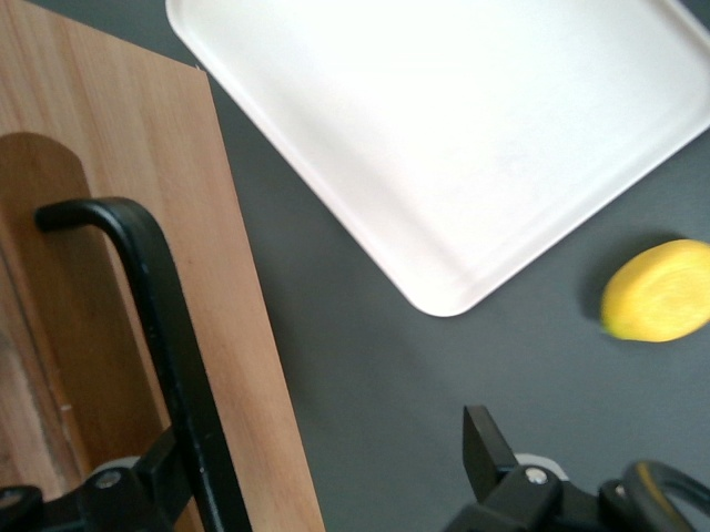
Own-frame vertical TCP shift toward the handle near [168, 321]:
Up
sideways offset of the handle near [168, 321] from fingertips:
Left: 1.5 inches
